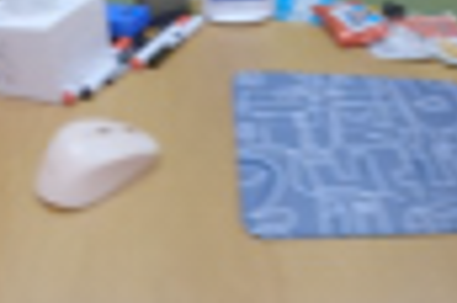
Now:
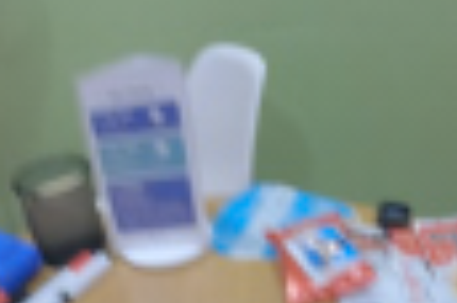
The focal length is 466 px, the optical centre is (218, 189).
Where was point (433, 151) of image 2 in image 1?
hidden
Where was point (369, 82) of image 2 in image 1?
out of view
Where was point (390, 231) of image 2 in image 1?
[392, 18]
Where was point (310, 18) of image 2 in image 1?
out of view
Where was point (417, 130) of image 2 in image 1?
out of view
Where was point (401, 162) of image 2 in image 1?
hidden
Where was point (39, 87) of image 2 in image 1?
out of view
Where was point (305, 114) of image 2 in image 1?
out of view
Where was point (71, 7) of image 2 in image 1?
out of view
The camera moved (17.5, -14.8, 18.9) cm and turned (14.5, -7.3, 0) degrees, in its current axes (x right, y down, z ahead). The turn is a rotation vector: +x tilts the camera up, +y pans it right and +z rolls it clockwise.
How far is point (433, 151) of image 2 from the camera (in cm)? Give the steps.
In image 1: hidden, so can't triangulate
Estimated depth ≈ 125.2 cm
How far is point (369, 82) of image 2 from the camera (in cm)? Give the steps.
In image 1: out of view, so can't triangulate
Estimated depth ≈ 116.9 cm
